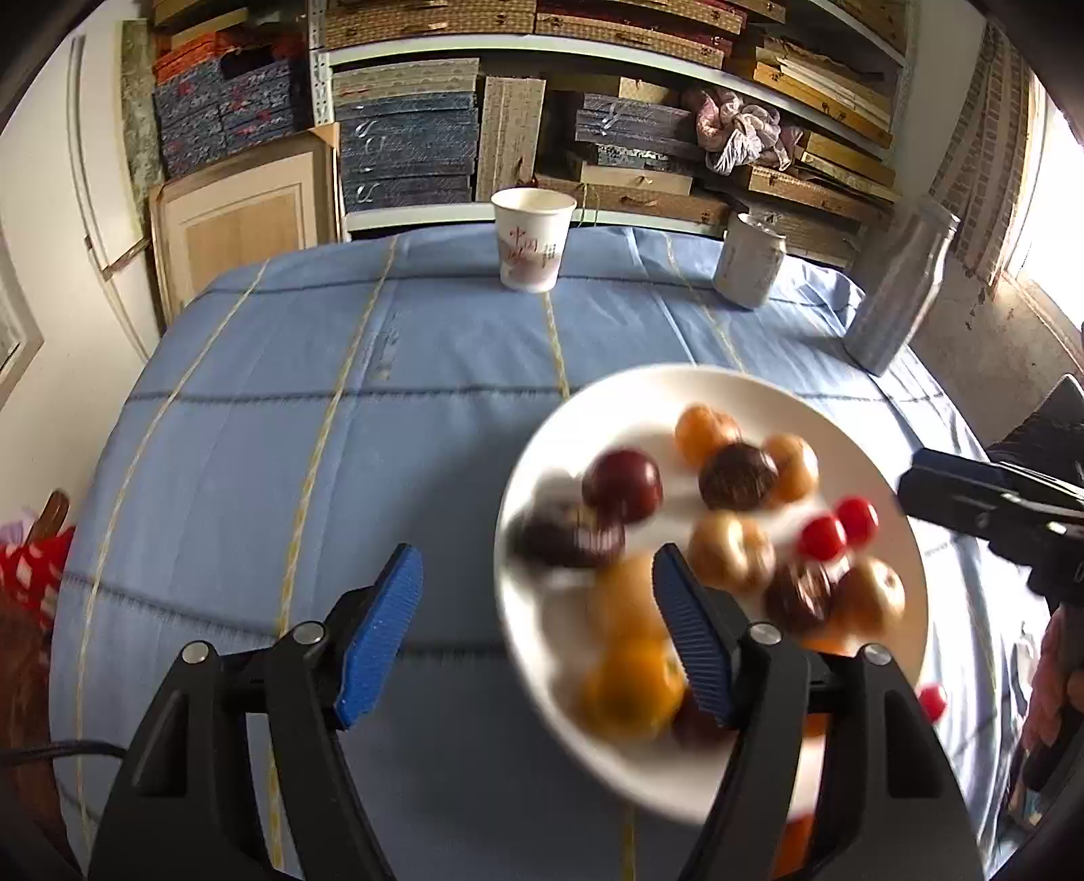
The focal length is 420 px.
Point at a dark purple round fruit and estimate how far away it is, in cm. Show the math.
Location: (622, 484)
Edge pixels: (583, 494), (660, 479)
Apparent size = √((660 - 583)² + (494 - 479)²) = 78 px
Actual size ≈ 3.7 cm
Depth = focal length · actual size / apparent size = 420 · 3.7 / 78 = 19.9 cm
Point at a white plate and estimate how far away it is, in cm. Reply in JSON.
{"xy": [634, 408], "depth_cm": 23.7}
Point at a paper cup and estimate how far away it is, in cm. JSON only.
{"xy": [532, 218], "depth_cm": 29.8}
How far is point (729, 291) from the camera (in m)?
0.376
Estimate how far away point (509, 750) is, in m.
0.142
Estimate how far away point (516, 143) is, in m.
0.938
